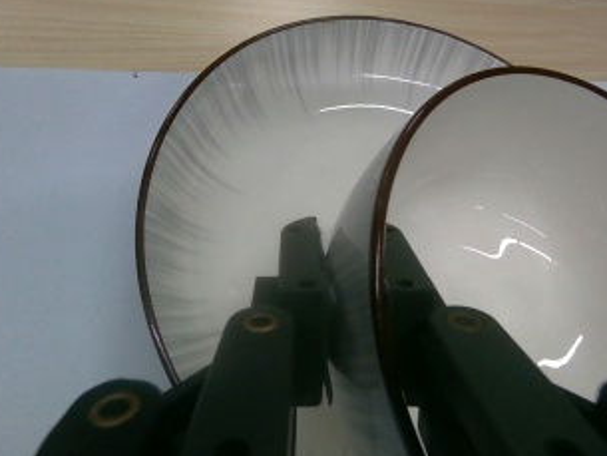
Is there a plate in view? Yes or no?
Yes
